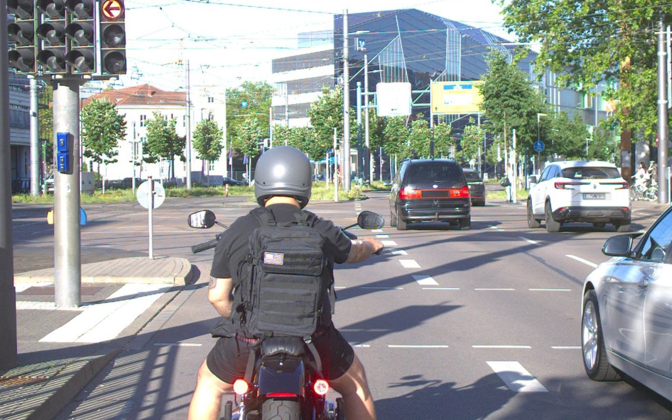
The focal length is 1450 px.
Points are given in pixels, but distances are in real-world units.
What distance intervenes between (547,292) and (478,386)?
7878 millimetres

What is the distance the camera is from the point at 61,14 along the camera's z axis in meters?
14.7

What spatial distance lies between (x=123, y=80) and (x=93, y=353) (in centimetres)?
430

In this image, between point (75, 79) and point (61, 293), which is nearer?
point (75, 79)

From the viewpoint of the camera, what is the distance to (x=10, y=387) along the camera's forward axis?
918cm

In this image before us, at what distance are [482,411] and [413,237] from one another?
20.6 m

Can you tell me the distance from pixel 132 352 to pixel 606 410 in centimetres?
424

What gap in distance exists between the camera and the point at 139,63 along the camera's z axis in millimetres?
14880

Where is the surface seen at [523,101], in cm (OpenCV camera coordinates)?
(971, -561, 7519)

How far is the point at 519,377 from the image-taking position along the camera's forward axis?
35.0ft

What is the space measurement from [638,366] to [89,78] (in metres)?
7.51

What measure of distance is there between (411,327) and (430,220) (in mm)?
19813

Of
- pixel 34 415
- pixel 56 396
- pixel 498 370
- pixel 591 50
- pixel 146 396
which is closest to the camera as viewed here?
pixel 34 415

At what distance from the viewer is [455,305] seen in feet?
52.8

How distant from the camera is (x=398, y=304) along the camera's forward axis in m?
16.1

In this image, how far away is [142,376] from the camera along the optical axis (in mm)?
10479

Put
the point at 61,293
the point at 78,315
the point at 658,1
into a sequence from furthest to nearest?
the point at 658,1 > the point at 61,293 > the point at 78,315

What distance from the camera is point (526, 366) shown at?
11193 millimetres

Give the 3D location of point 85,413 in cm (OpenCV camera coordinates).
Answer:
(-155, 125, 896)

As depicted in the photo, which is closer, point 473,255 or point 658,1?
point 473,255

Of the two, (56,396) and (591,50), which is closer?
(56,396)

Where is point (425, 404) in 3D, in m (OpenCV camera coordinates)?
(0.58, 1.25, 9.42)

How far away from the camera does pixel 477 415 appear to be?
9.07m
